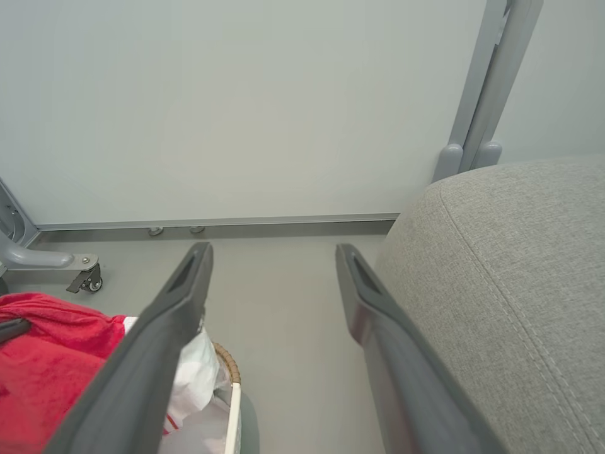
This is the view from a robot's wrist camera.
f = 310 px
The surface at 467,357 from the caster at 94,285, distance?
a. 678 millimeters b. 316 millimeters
a. 678 millimeters
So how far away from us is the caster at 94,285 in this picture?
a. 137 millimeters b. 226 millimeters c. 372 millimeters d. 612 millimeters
d. 612 millimeters
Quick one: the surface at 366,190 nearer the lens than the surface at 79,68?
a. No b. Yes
a. No
